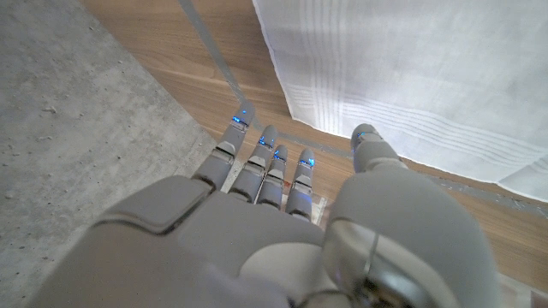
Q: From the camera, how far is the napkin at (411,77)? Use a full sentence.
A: The estimated depth of the napkin at (411,77) from the camera is 5.2 in.
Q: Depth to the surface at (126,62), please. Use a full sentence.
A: The surface at (126,62) is at a depth of 11.8 in.
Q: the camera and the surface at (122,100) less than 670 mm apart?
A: Yes.
